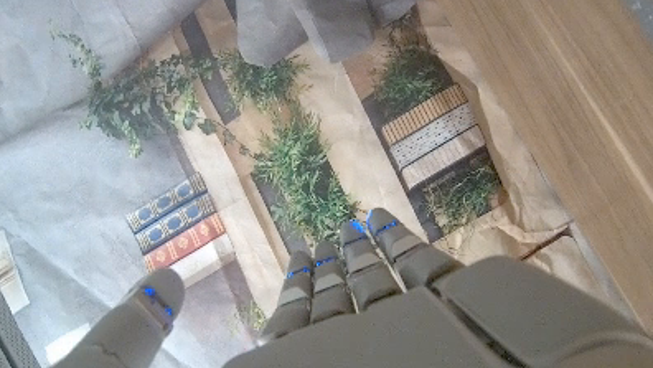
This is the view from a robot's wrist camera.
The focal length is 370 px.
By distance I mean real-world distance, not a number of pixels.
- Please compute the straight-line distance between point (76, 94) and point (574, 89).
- around 70.0 centimeters
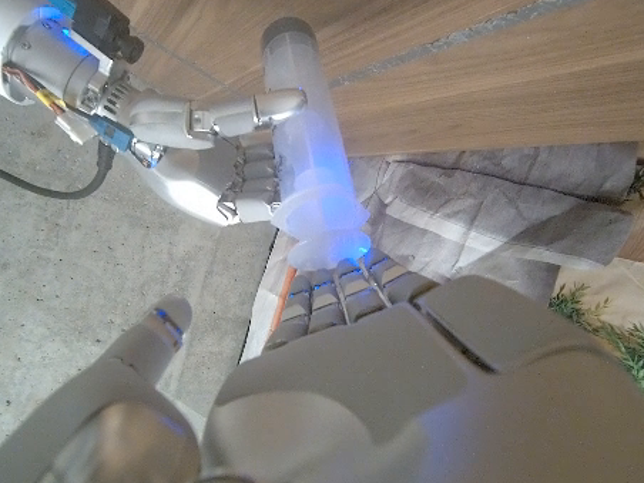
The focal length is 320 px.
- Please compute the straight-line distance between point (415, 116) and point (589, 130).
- around 23.0 centimeters
